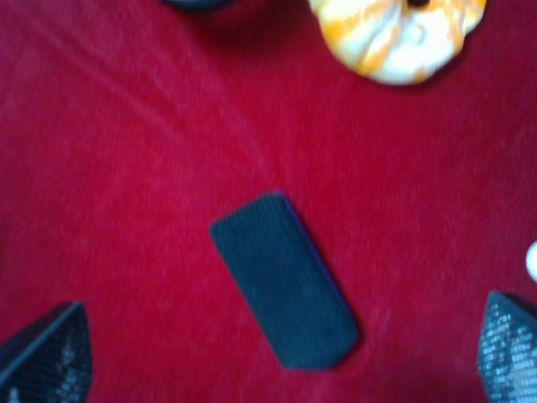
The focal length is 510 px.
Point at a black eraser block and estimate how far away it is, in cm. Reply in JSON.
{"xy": [284, 279], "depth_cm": 31.8}
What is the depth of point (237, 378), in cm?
36.1
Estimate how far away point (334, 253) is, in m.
0.340
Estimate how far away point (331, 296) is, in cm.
31.9
